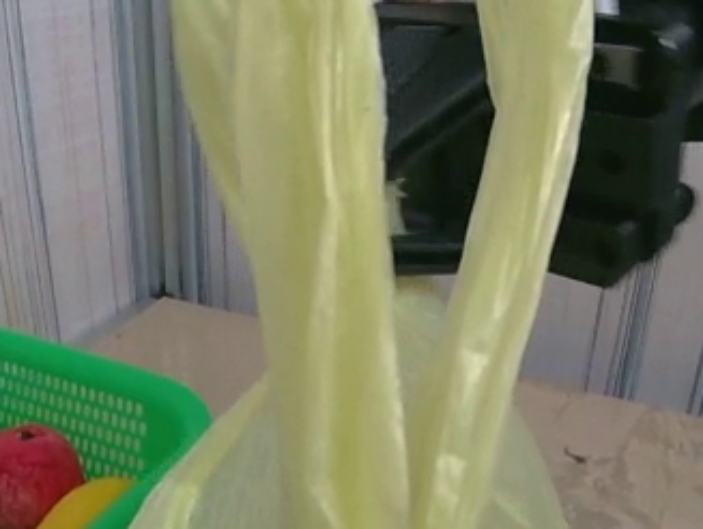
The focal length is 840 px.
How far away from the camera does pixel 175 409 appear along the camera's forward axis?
19.89 inches

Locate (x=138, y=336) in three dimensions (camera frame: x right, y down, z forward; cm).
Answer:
(-20.0, 6.8, 79.1)

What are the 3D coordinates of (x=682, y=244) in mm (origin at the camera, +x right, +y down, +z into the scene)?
(283, -17, 708)

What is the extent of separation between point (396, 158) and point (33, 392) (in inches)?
17.16

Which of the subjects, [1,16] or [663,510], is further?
[1,16]

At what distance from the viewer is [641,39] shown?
207 millimetres

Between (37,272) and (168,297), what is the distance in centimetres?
15.4

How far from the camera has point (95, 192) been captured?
31.47 inches

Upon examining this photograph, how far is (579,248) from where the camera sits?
0.734 ft

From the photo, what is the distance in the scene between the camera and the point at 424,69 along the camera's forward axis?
217 mm

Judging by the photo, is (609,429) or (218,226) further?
(218,226)

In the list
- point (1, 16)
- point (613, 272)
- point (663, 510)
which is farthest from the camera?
point (1, 16)

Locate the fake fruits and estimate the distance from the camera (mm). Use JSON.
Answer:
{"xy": [18, 476], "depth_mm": 496}

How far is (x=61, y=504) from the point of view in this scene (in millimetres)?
482

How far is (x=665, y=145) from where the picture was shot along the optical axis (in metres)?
0.213

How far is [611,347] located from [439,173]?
589 millimetres

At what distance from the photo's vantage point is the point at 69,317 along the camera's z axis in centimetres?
79.5

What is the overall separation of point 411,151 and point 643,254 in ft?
0.239
